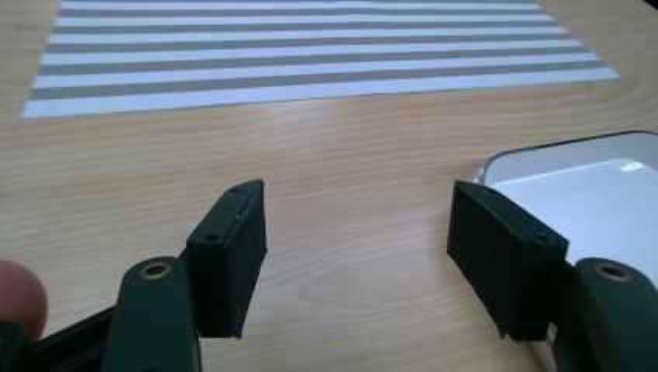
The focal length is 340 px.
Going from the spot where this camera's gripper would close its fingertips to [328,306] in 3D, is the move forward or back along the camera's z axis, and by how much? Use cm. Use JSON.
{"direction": "forward", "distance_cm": 4.0}

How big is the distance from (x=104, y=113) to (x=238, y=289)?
180 mm

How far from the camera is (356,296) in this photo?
15.7 cm

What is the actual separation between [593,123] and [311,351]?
26.9 centimetres

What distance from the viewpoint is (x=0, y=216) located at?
0.156 m

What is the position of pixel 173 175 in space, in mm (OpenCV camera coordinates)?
(-84, -6, 181)

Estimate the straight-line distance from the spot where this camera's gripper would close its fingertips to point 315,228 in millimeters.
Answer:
65

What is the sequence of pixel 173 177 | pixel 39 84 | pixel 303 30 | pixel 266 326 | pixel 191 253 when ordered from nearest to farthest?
1. pixel 191 253
2. pixel 266 326
3. pixel 173 177
4. pixel 39 84
5. pixel 303 30

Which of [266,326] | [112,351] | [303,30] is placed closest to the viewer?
[112,351]

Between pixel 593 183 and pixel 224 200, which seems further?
pixel 593 183

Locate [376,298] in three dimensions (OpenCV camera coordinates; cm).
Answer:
(2.2, 5.3, 15.8)

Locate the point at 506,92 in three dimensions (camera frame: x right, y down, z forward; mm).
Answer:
(141, -75, 265)

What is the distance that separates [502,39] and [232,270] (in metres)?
0.338

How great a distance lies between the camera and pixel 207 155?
0.627 feet

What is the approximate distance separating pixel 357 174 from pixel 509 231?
12.7 cm

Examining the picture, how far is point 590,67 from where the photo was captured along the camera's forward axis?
0.304 m

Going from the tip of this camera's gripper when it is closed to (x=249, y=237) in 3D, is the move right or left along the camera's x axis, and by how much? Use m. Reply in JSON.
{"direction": "left", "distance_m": 0.030}

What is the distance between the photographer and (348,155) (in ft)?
0.674

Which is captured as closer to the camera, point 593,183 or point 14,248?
point 14,248

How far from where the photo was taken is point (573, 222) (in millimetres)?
192

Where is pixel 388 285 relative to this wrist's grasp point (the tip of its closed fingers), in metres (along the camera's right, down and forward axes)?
(0.019, 0.041, 0.049)

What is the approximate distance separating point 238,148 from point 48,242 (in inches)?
3.92

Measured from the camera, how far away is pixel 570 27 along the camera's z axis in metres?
0.346

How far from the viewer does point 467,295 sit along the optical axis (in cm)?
16.4

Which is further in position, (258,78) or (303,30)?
(303,30)

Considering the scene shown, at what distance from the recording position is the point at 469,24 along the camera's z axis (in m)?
0.319

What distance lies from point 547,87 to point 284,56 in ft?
0.707
